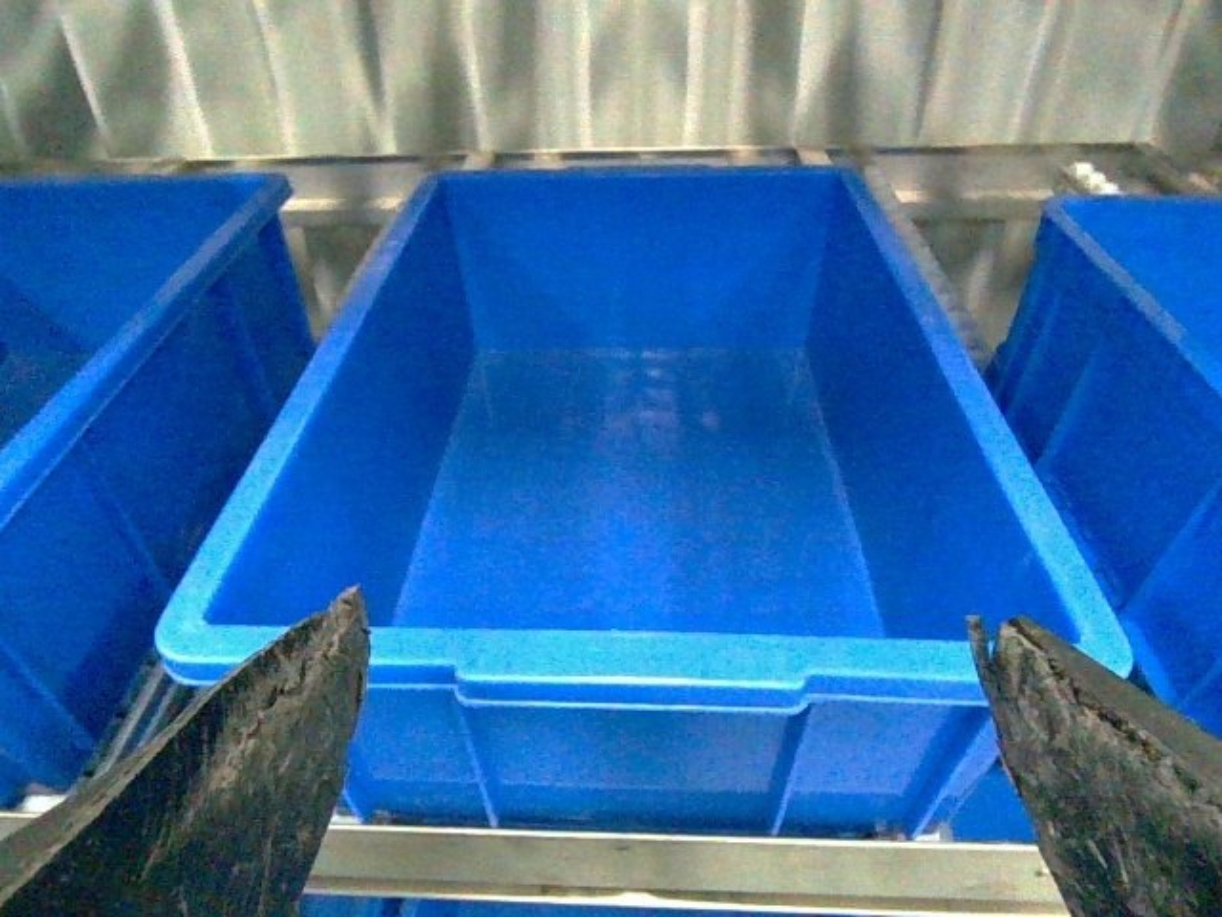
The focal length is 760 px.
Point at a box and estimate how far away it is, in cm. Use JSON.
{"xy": [631, 661], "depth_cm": 26.3}
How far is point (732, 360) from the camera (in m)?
0.73
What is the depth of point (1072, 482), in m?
0.52
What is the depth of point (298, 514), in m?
0.36
